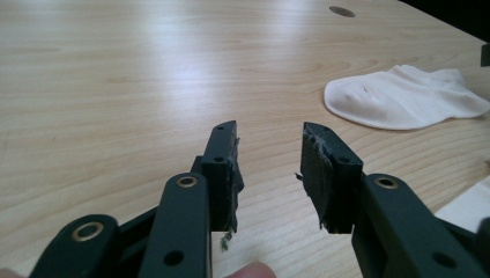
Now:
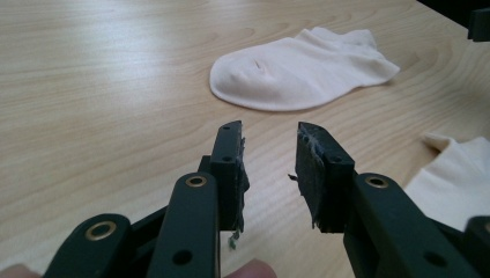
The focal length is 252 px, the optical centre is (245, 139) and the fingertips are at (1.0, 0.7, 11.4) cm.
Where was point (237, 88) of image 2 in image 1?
[350, 106]
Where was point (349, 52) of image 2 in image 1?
[439, 88]
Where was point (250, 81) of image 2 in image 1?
[362, 101]
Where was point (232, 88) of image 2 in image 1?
[346, 106]
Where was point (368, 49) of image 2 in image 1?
[456, 86]
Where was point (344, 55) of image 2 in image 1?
[434, 89]
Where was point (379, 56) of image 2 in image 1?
[470, 92]
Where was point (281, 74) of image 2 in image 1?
[385, 99]
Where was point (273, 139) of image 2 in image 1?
[378, 151]
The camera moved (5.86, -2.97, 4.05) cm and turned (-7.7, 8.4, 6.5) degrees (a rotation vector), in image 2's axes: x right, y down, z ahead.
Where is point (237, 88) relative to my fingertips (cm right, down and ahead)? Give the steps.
Match in image 1: (350, 106)
Lens distortion: small
With the camera's turn undone = (350, 106) rotated by (7.7, -8.4, -6.5) degrees = (305, 64)
Shift in x = 305 - 237 = 68 px
Pixels from centre = 305 - 245 = 60 px
Depth = (focal length × move right - pixels from centre × move ahead) / shift = (252 × 5.86 - 60 × 4.05) / 68 = (1476.72 - 243) / 68 = 1233.72 / 68 = 18.1 cm
Right of the camera = (x - centre x) × depth / focal length = (237 - 245) × 18.1 / 252 = -0.6 cm
Down from the camera = (y - centre y) × depth / focal length = (88 - 139) × 18.1 / 252 = -3.7 cm
From the fingertips = (right, down, depth) - fingertips = (-0.6, -3.7, 18.1) - (1.0, 0.7, 11.4) = (-1.6, -4.4, 6.7) cm
Between the fingers? no
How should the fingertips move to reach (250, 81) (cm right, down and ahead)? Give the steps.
Match in image 1: (362, 101)
Lens distortion: small
With the camera's turn undone = (362, 101) rotated by (7.7, -8.4, -6.5) degrees = (316, 58)
Shift in x = 316 - 250 = 66 px
Pixels from centre = 316 - 245 = 71 px
Depth = (focal length × move right - pixels from centre × move ahead) / shift = (252 × 5.86 - 71 × 4.05) / 66 = (1476.72 - 287.55) / 66 = 1189.17 / 66 = 18.0 cm
Right of the camera = (x - centre x) × depth / focal length = (250 - 245) × 18.0 / 252 = 0.4 cm
Down from the camera = (y - centre y) × depth / focal length = (81 - 139) × 18.0 / 252 = -4.1 cm
From the fingertips = (right, down, depth) - fingertips = (0.4, -4.1, 18.0) - (1.0, 0.7, 11.4) = (-0.6, -4.8, 6.6) cm
Between the fingers? no
